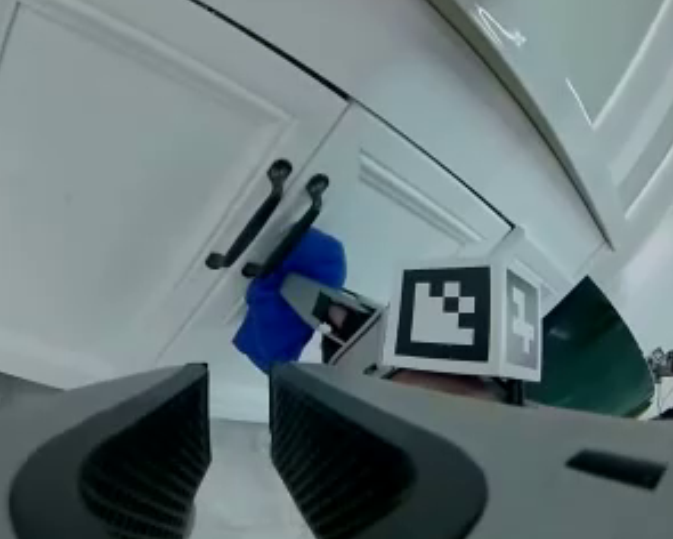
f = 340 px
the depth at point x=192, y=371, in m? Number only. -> 0.10
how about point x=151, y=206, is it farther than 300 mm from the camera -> no
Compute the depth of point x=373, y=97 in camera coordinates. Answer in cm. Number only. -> 25
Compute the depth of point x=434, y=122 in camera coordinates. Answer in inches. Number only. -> 11
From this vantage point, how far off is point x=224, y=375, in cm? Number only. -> 46
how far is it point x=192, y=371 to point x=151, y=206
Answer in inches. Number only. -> 8
